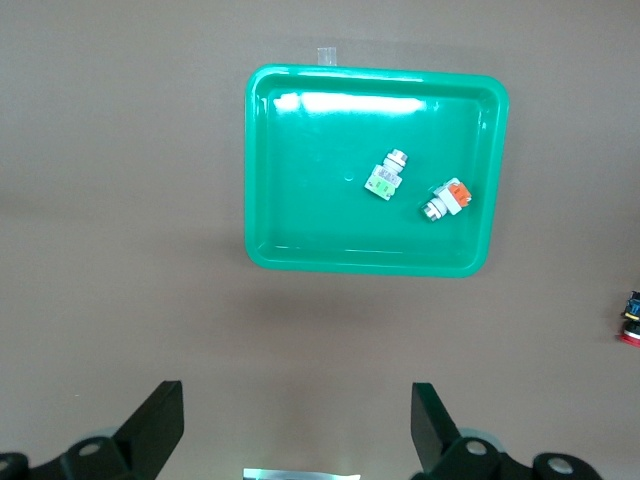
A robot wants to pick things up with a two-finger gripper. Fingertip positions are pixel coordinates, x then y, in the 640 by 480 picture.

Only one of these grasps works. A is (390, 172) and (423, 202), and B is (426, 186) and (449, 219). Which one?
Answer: B

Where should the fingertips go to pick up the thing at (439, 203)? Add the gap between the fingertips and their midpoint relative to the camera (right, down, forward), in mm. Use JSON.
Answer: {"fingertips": [[429, 184], [455, 216]], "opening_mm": 59, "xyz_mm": [164, -60, 531]}

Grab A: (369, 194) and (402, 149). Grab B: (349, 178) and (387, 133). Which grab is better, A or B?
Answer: A

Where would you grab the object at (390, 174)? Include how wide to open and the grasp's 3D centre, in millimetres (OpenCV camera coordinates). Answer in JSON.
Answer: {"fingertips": [[368, 161], [404, 183]], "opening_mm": 59, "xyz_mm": [86, -97, 522]}

